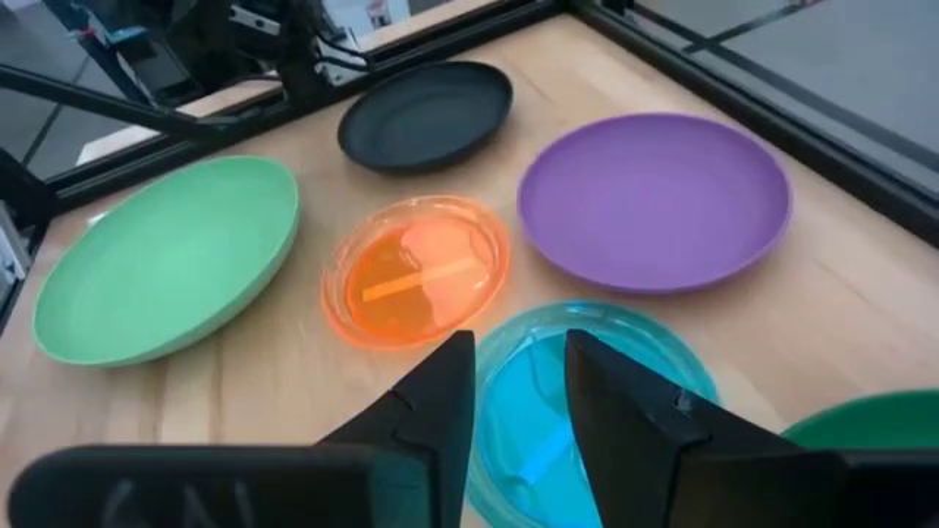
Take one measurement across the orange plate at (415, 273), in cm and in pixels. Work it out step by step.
Real size ≈ 16.2 cm
Opposite edges: (334, 325), (496, 217)
Apparent size = sqrt((496 - 334)^2 + (325 - 217)^2) = 195 px
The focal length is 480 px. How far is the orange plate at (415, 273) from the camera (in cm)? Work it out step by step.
Depth = focal length * real size / apparent size = 480 * 16.2 / 195 = 39.9 cm
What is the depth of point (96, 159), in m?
0.618
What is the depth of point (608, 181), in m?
0.411
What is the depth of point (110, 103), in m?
0.539
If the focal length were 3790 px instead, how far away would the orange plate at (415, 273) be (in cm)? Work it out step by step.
Depth = focal length * real size / apparent size = 3790 * 16.2 / 195 = 314.9 cm
